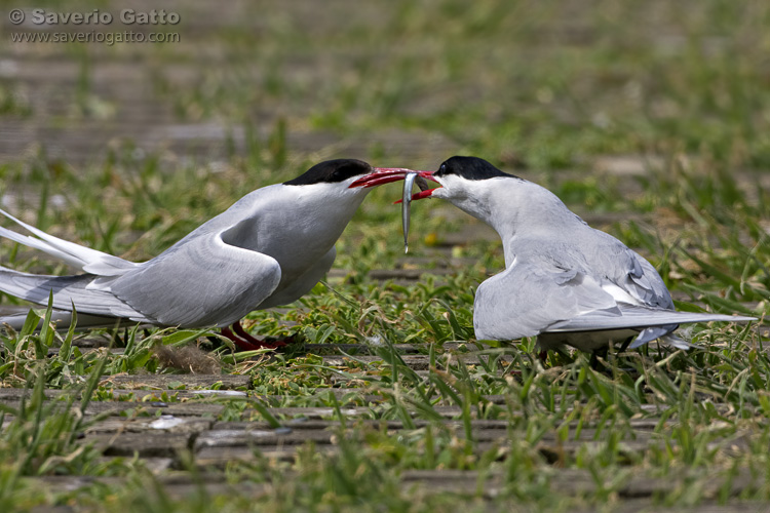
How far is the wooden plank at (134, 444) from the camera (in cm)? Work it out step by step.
Edge pixels: (84, 442), (194, 438)
Real span ~ 25.3 cm
Span in pixels = sqrt((194 - 84)**2 + (442 - 438)**2) = 110 px
Focal length ~ 2030 px
Depth = focal length * real span / span in pixels = 2030 * 25.3 / 110 = 466.9 cm
